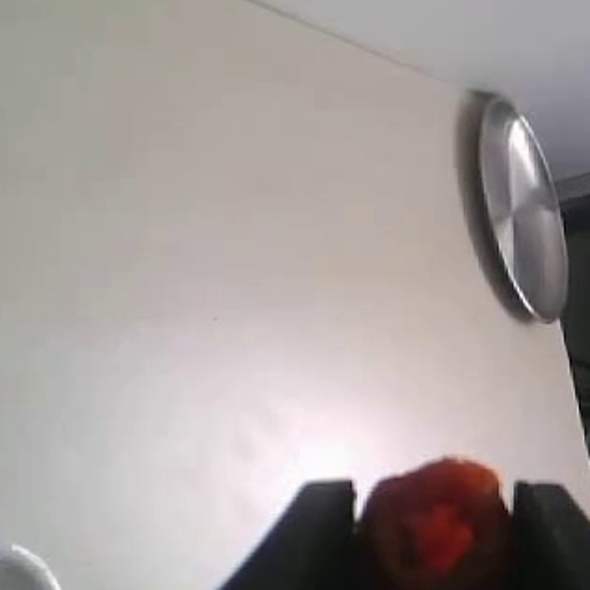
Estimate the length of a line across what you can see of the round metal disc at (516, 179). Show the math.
Physical size ≈ 20.6 cm
Opposite edges: (500, 98), (545, 320)
Size in pixels = √((545 - 500)² + (320 - 98)²) = 227 px
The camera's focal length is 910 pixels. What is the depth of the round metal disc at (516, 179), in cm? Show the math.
Depth = focal length × physical size / size in pixels = 910 × 20.6 / 227 = 82.6 cm
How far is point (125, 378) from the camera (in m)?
0.35
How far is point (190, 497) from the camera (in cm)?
36.8
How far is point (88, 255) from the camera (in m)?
0.35
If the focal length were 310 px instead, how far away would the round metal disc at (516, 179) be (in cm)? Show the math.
Depth = focal length × physical size / size in pixels = 310 × 20.6 / 227 = 28.1 cm
